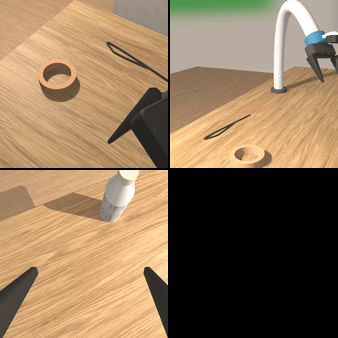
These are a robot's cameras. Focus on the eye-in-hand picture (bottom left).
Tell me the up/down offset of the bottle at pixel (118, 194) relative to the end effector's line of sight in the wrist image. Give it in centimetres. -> up 4.7 cm
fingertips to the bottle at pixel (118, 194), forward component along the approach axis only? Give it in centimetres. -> approximately 14.3 cm
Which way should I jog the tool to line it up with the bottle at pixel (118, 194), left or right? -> right
